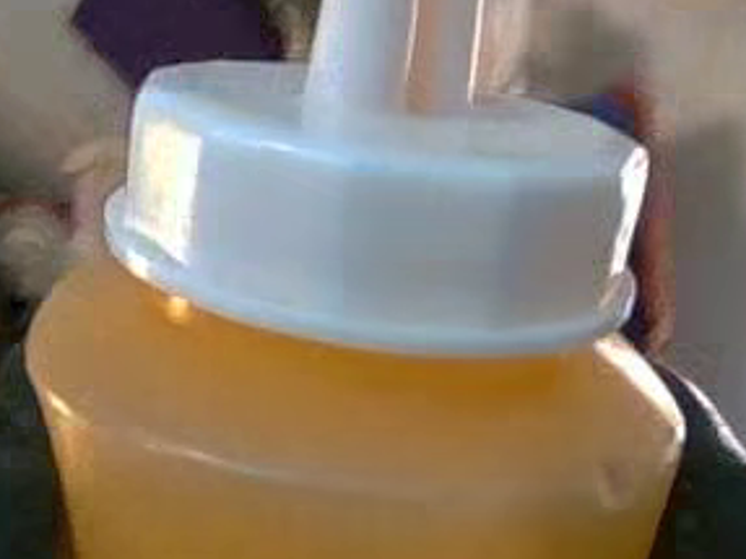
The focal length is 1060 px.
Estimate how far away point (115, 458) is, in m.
0.06
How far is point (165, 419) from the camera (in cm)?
6.0
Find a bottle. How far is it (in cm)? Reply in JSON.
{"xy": [367, 448], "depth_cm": 5.9}
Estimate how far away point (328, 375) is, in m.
0.06
